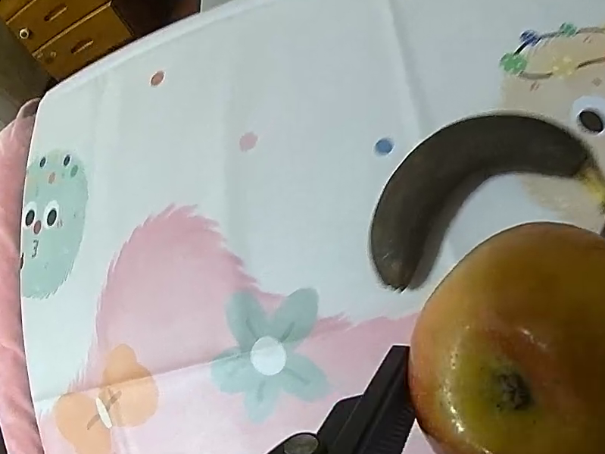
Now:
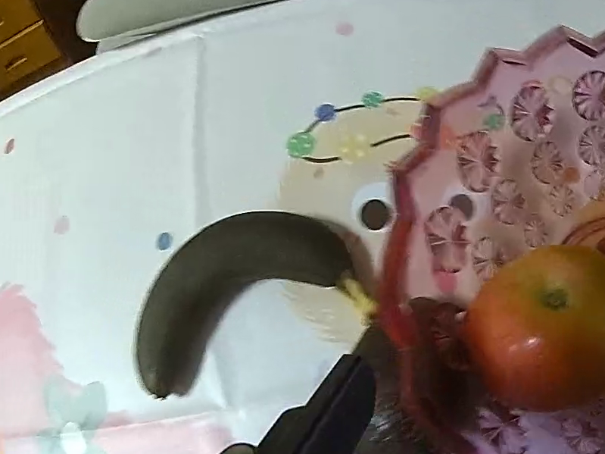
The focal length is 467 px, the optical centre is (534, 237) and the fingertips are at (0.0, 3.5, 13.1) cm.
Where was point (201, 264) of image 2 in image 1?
[453, 156]
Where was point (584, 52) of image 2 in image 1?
out of view
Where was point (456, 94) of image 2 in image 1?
out of view
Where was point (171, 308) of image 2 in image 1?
[423, 196]
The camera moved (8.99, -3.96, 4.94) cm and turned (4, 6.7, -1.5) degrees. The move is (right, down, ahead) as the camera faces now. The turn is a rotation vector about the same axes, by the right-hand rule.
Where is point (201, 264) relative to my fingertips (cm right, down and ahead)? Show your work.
Match in image 1: (453, 156)
Lens distortion: too large to triangulate
Estimated depth: about 17.9 cm
Right of the camera: about -15.7 cm
Down from the camera: about 1.3 cm
From the fingertips = (right, down, depth) - fingertips = (-15.7, 1.3, 17.9) - (0.0, 3.5, 13.1) = (-15.7, -2.2, 4.8) cm
Between the fingers? no
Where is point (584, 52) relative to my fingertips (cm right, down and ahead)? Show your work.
Match in image 1: out of view, so can't triangulate
Estimated depth: about 24.0 cm
Right of the camera: about 2.7 cm
Down from the camera: about -10.1 cm
From the fingertips = (right, down, depth) - fingertips = (2.7, -10.1, 24.0) - (0.0, 3.5, 13.1) = (2.7, -13.6, 10.9) cm
Between the fingers? no
